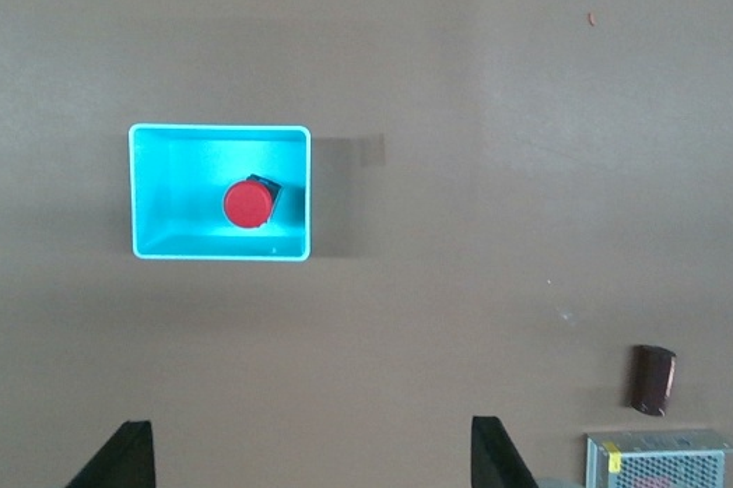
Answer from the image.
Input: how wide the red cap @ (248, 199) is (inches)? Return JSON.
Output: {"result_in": 1.5}
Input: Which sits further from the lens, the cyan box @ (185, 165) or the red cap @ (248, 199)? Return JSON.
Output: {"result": "cyan box"}
